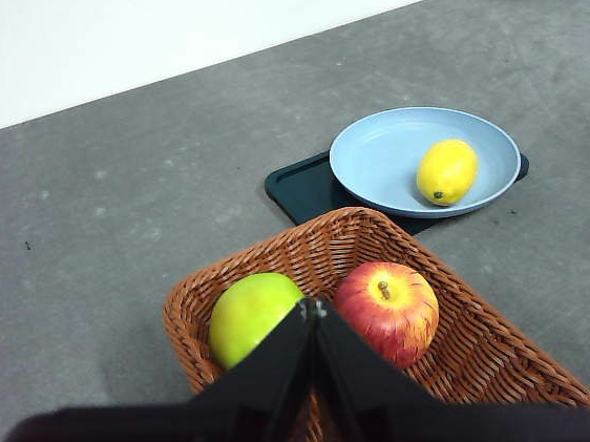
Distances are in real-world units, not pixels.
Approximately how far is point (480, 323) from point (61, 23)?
0.641m

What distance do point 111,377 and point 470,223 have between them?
1.166 feet

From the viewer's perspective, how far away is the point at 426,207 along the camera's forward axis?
0.488 meters

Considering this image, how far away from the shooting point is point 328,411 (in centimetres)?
10.1

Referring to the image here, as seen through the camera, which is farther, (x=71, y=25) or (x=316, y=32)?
(x=316, y=32)

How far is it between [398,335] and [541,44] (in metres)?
0.656

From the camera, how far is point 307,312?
11.9cm

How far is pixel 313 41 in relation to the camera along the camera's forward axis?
0.829 metres

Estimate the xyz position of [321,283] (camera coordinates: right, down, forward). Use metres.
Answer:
(0.024, 0.056, 0.421)

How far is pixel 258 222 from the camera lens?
503 mm

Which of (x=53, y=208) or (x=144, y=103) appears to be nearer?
(x=53, y=208)

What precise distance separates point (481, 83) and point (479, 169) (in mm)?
221

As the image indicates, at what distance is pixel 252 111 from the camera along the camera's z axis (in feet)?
2.204

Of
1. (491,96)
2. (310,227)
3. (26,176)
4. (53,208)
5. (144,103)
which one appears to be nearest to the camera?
(310,227)

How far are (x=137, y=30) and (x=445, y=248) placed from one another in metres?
0.543

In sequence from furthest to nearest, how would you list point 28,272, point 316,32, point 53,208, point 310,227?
point 316,32
point 53,208
point 28,272
point 310,227

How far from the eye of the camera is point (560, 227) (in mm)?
459

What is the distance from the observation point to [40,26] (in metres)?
0.640

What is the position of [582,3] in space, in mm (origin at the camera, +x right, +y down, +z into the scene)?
(531, -403, 863)

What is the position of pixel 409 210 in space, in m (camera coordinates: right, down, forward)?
(0.110, -0.010, 0.452)

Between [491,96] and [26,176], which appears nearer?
[26,176]

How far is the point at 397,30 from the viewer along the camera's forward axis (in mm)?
833

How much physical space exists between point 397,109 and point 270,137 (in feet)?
0.544
